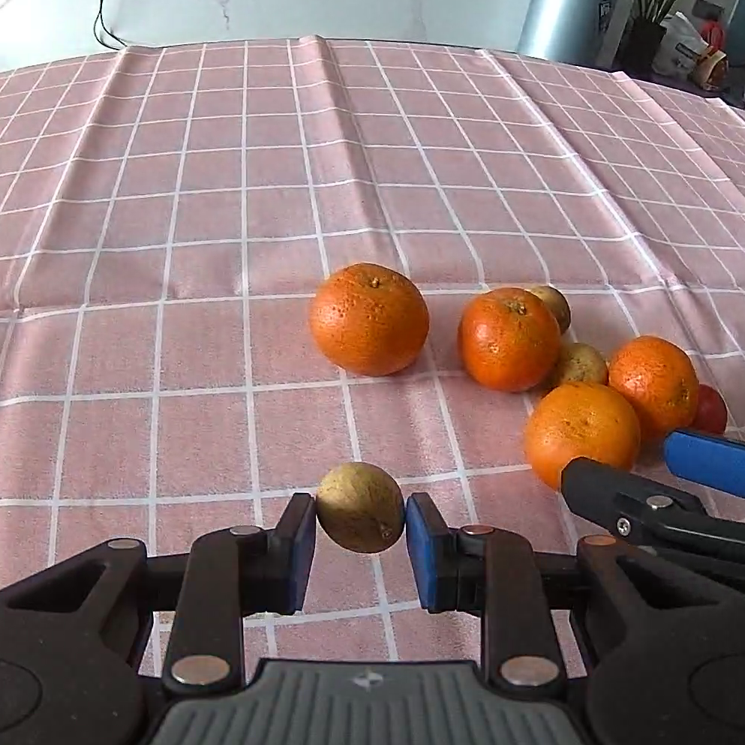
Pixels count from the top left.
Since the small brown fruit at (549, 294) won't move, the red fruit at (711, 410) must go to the left in the image to meet it.
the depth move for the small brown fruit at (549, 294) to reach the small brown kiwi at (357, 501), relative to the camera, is closer
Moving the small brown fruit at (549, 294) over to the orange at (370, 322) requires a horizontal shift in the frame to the left.
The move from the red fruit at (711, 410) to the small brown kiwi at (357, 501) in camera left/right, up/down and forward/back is 158 mm left, 17 mm down and 75 mm back.
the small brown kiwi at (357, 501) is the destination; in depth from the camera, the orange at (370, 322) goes closer
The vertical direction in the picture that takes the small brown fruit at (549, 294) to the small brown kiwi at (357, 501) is down.
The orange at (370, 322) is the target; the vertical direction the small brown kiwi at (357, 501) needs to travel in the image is up.
